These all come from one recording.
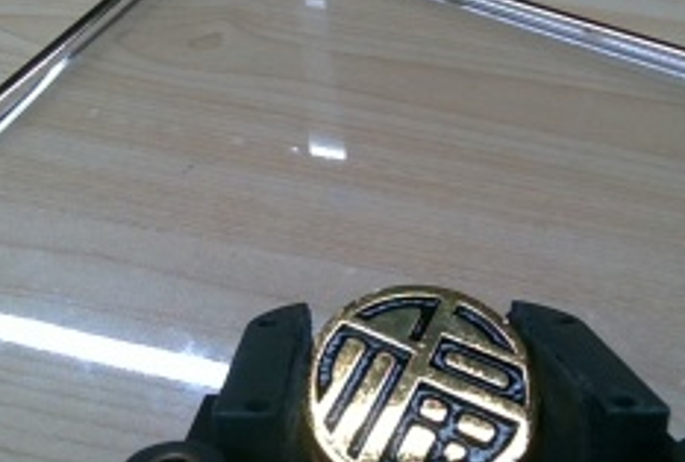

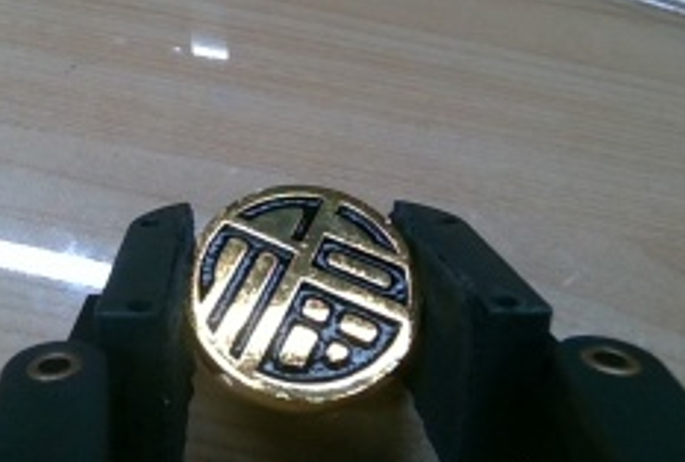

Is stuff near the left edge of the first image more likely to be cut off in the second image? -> yes
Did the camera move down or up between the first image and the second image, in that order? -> down
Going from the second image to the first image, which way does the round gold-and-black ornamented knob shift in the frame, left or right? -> right
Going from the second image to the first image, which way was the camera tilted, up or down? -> up
